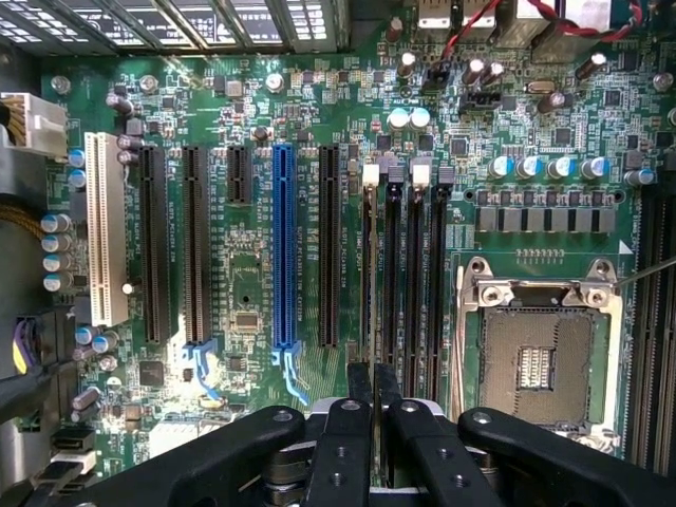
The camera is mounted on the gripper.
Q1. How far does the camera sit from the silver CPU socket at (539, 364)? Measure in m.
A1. 0.191 metres

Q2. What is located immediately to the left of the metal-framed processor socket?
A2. A group of long, narrow memory slots is to the left of the socket.

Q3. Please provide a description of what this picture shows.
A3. A black robotic gripper is positioned over a computer's circuit board, which carries expansion slots, memory slots, capacitors and a processor socket.

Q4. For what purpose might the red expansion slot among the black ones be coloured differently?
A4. That slot is blue, not red.

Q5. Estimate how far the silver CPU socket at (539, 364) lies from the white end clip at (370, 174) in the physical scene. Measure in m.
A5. 0.117 metres

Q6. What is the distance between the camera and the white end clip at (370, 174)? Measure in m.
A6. 0.174 metres

